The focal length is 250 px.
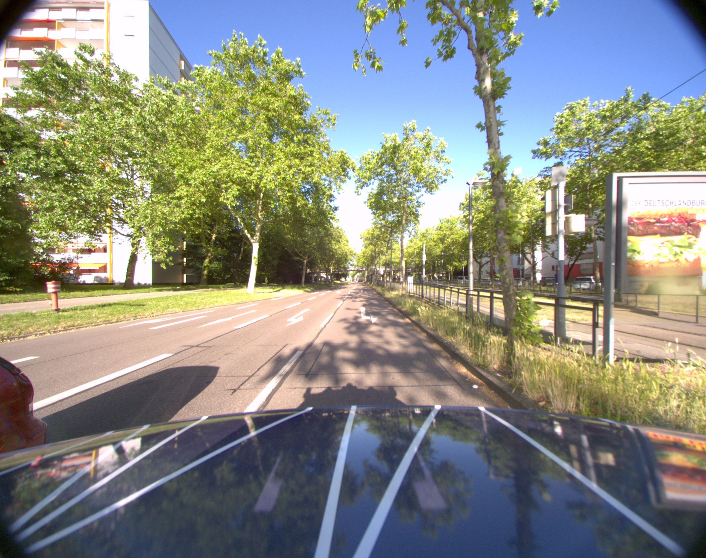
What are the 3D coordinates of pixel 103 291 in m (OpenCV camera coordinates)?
(-18.32, 0.74, 18.11)

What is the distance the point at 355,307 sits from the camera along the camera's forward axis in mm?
14628

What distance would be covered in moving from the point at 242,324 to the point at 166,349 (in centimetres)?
355

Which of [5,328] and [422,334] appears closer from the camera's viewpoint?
[422,334]

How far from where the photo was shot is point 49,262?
15.1 m

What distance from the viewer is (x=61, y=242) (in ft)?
47.4

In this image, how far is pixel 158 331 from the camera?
8.94 meters

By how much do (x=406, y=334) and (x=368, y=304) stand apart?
871cm

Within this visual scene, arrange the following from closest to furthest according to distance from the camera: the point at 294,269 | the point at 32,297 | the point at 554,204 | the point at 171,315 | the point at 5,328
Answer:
the point at 554,204, the point at 5,328, the point at 171,315, the point at 32,297, the point at 294,269

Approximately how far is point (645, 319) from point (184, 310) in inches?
654

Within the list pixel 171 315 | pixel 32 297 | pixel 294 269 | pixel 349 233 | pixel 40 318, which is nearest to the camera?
pixel 40 318

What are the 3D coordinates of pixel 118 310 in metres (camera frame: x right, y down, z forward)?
(-11.11, 1.36, 11.67)

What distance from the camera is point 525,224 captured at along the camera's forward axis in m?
4.22

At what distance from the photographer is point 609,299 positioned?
326 cm

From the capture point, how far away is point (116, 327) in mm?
9832

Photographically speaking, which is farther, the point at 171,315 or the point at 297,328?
the point at 171,315

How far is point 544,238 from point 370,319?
6.32 m

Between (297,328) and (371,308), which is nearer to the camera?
(297,328)

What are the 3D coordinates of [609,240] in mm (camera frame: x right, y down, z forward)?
(3347, -544, 3252)

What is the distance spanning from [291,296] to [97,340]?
725 inches

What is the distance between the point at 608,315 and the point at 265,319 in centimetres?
1078

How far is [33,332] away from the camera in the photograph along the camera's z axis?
7.91 meters

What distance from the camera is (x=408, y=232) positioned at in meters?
29.6
